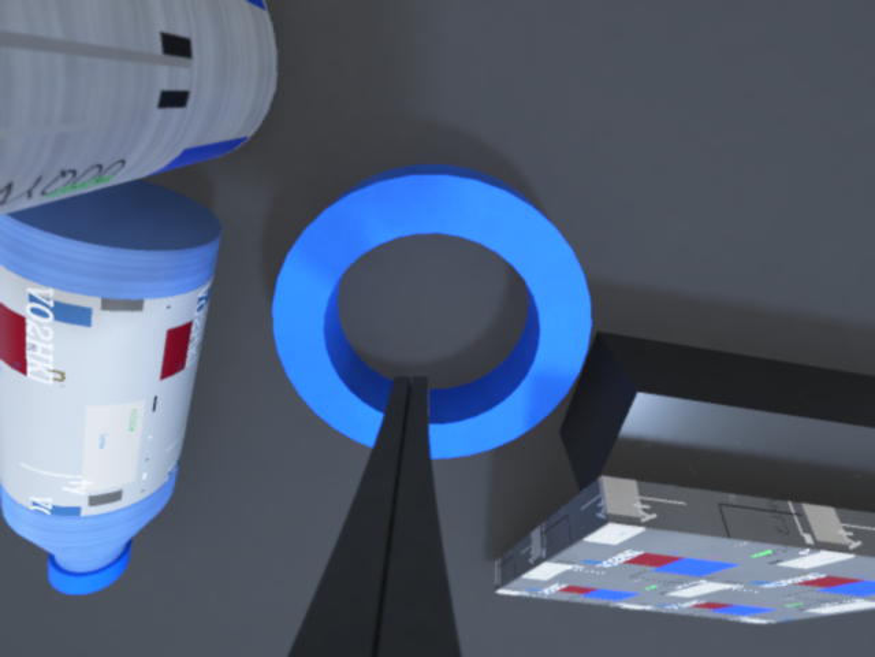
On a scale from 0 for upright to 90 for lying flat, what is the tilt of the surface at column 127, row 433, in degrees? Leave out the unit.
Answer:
45
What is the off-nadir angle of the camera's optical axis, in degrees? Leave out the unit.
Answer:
27
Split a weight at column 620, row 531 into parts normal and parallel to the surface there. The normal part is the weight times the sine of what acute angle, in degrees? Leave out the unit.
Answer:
67
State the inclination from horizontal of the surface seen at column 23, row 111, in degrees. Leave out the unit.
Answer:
90
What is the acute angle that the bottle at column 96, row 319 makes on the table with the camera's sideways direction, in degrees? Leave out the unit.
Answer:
68
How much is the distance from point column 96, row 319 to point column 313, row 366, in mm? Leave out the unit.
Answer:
65
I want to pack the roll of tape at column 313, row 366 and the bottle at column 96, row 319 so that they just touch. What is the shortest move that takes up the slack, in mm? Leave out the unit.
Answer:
20
